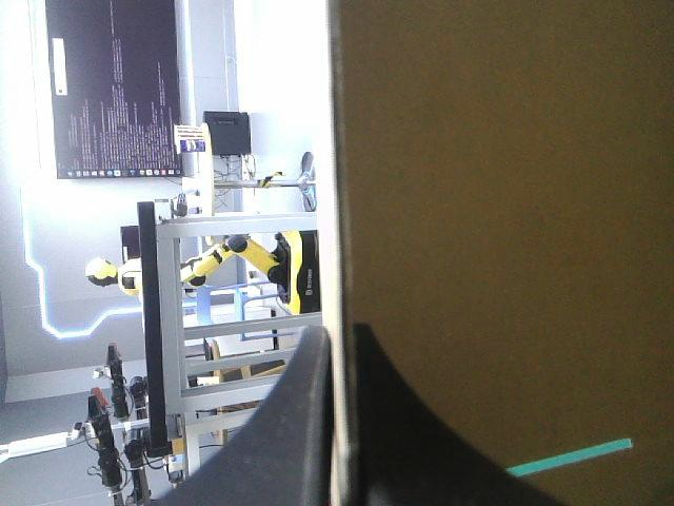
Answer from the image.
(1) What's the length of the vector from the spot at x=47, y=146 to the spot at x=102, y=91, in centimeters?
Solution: The distance is about 54.6 centimeters.
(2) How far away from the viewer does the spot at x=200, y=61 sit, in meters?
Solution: 3.911 meters, roughly.
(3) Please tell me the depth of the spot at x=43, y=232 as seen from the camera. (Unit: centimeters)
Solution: Estimated at 380.4 centimeters.
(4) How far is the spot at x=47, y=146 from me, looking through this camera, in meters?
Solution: That's 3.724 meters.
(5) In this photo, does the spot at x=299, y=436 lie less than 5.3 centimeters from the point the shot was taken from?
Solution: No
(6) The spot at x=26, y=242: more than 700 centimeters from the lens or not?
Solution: No
